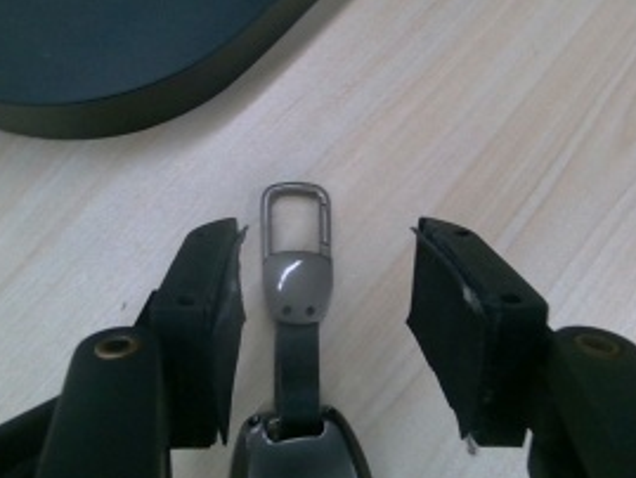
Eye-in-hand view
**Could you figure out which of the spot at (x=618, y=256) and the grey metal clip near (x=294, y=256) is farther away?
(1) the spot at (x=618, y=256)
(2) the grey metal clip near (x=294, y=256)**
1

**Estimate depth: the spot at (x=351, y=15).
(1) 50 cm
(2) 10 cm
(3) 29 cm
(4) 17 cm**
4

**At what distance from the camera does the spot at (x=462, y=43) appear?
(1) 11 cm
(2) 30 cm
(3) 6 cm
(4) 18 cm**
4

